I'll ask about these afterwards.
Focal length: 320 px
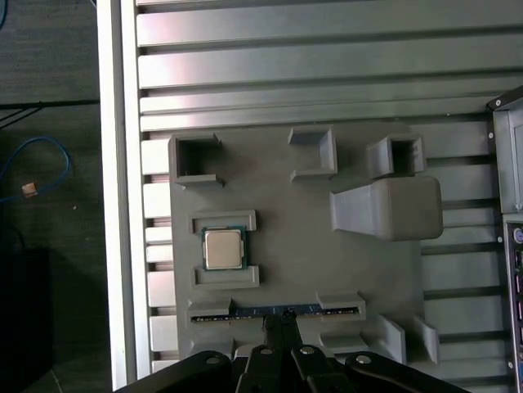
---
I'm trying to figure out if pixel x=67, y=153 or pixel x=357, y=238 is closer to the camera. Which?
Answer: Pixel x=357, y=238 is closer to the camera.
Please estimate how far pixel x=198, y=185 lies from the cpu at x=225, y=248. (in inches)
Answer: approx 2.3 inches
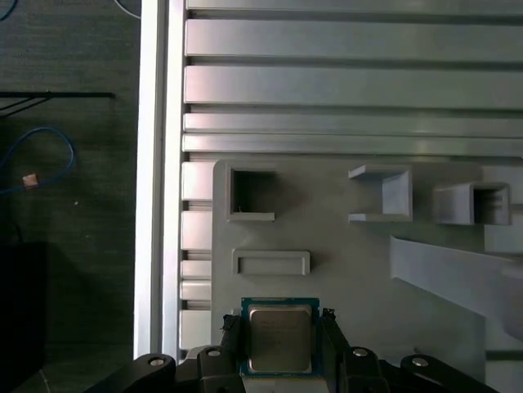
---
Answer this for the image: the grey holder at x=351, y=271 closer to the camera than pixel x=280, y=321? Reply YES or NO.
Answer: NO
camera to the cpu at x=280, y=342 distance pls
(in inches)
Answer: 5.8 inches.
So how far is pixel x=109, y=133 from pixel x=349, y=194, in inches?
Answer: My estimate is 42.5 inches.
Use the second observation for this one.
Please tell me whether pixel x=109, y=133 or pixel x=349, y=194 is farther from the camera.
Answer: Pixel x=109, y=133.
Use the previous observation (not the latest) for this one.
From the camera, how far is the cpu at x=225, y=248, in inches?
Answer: Roughly 10.7 inches.
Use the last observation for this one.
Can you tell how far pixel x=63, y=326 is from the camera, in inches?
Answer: Approximately 42.7 inches.
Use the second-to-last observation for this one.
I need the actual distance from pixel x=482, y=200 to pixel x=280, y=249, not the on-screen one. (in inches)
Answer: approx 7.5 inches
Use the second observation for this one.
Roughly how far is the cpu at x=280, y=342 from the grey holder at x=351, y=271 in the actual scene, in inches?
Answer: They're about 4.9 inches apart.
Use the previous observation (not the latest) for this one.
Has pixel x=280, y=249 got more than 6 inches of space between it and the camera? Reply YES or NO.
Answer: YES
